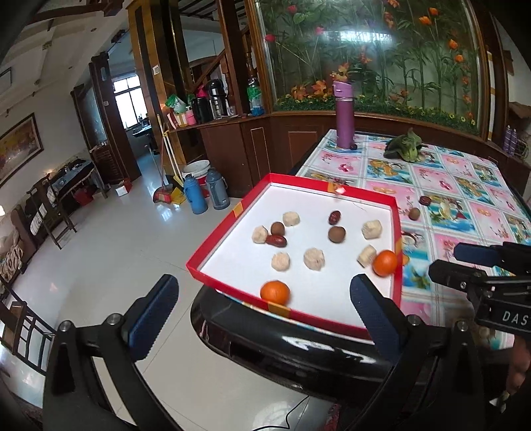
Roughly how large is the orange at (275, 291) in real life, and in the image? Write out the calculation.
Actual size ≈ 3.2 cm
Endpoints: (261, 288), (290, 295)
Apparent size = √((290 − 261)² + (295 − 288)²) = 30 px
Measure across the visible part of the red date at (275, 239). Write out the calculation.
Actual size ≈ 3.0 cm
Endpoints: (266, 237), (286, 243)
Apparent size = √((286 − 266)² + (243 − 237)²) = 21 px
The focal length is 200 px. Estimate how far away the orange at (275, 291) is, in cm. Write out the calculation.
Distance = focal length × actual size / apparent size = 200 × 3.2 / 30 = 21.3 cm
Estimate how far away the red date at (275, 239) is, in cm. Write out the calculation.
Distance = focal length × actual size / apparent size = 200 × 3.0 / 21 = 28.6 cm
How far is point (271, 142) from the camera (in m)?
1.591
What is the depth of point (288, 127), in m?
1.452
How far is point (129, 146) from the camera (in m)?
2.839
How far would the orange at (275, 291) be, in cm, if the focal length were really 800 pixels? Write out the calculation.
Distance = focal length × actual size / apparent size = 800 × 3.2 / 30 = 85.3 cm
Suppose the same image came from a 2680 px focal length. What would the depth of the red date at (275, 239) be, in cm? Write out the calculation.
Distance = focal length × actual size / apparent size = 2680 × 3.0 / 21 = 382.9 cm
